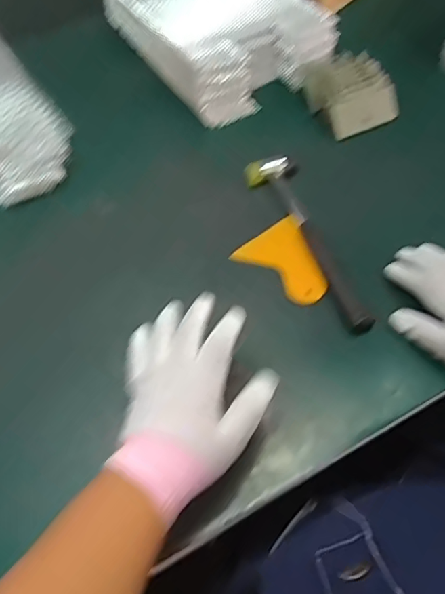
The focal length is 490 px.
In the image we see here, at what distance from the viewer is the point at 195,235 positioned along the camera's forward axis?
0.58 metres

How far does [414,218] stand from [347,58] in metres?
0.23

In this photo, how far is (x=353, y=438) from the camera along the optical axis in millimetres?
430

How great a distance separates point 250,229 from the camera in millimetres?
563

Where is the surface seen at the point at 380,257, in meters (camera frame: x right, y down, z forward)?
(0.209, -0.053, 0.661)

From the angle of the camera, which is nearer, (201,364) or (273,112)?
(201,364)

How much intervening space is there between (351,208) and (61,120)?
0.39m

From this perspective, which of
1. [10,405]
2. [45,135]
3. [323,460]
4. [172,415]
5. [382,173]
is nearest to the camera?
[172,415]

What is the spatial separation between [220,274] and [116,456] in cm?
22.9

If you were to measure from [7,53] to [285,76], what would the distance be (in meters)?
0.37

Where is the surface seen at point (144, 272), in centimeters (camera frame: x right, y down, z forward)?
(-9.3, -2.9, 58.3)

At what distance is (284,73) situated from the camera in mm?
669

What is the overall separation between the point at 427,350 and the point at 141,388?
0.26 meters

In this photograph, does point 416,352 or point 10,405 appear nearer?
point 416,352

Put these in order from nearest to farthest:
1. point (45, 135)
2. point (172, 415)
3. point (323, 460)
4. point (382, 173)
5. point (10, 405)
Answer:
point (172, 415)
point (323, 460)
point (10, 405)
point (45, 135)
point (382, 173)

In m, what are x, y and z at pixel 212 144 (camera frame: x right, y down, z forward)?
(-0.013, -0.196, 0.631)

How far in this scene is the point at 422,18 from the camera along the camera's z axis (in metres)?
0.94

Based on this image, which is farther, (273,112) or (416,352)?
(273,112)

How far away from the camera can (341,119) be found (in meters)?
0.61

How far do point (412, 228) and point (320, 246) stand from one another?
185 millimetres

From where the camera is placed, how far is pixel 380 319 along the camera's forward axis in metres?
0.47

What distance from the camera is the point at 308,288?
0.50 m

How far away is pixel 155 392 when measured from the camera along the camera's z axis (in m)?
0.37
